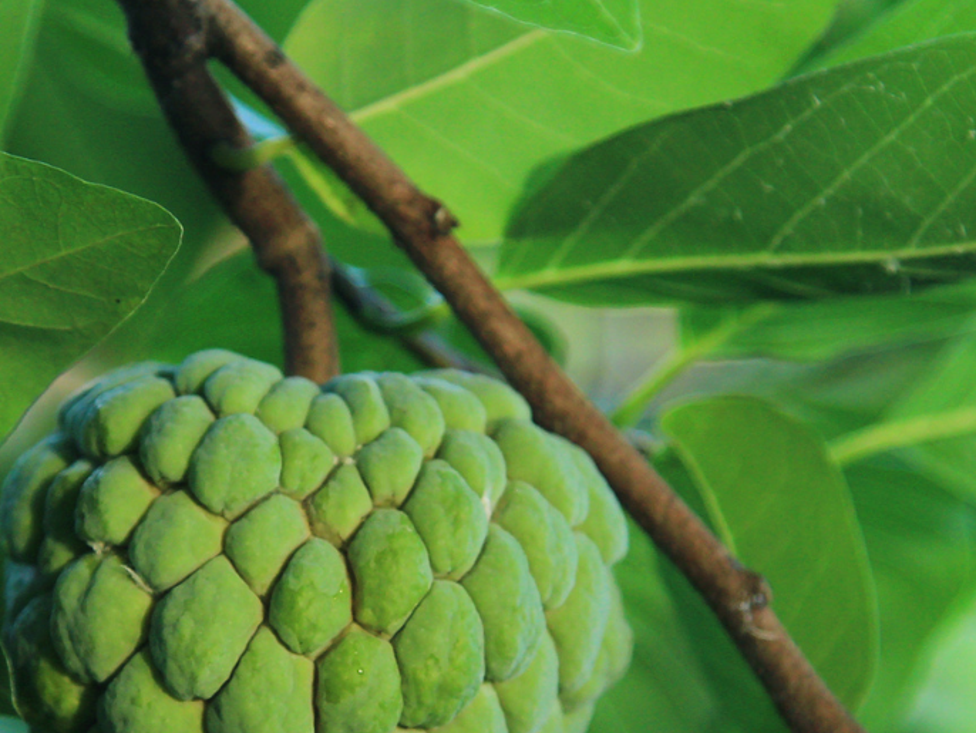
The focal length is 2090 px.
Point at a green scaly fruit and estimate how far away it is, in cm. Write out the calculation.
Position in the image: (300, 632)
Endpoints: (19, 702), (623, 550)
Size in pixels = √((623 − 19)² + (702 − 550)²) = 623 px
Actual size ≈ 7.5 cm
Distance = focal length × actual size / size in pixels = 2090 × 7.5 / 623 = 25.2 cm
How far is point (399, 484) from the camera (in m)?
0.252
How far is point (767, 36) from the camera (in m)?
0.298
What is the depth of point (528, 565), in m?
0.257
